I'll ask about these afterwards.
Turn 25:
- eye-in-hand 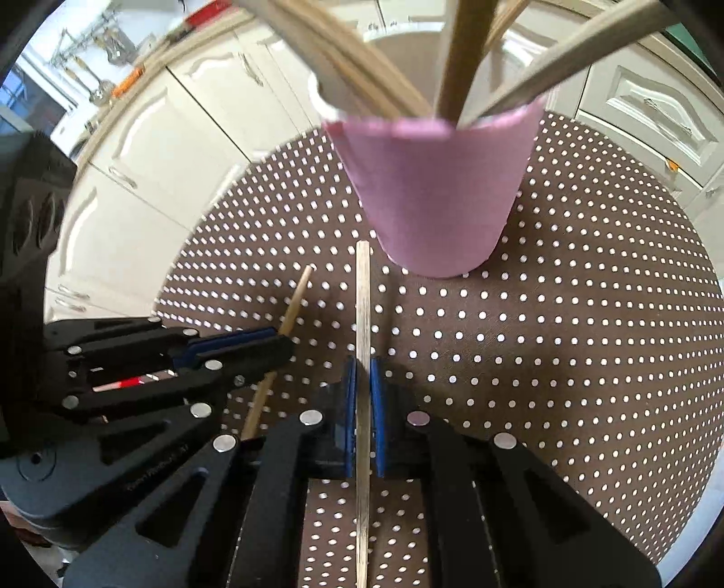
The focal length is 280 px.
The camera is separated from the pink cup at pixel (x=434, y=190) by 7.6 centimetres.
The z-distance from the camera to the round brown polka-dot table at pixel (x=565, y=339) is 12.1 centimetres.
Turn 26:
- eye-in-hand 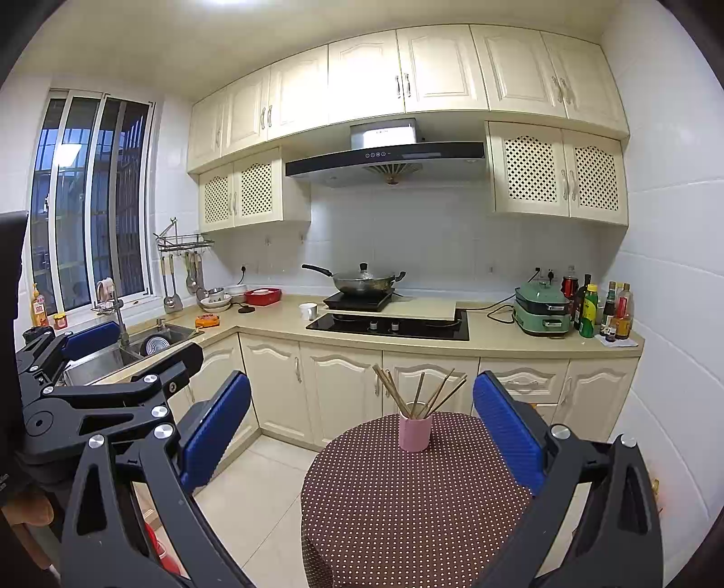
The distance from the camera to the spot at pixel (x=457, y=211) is 141.1 centimetres.
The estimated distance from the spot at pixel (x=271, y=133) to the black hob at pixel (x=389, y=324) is 113.8 centimetres.
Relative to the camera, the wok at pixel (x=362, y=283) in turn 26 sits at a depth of 128.3 centimetres.
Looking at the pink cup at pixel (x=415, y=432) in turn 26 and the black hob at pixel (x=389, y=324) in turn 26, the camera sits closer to the pink cup.
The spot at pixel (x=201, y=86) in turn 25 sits 63.2 centimetres from the camera.
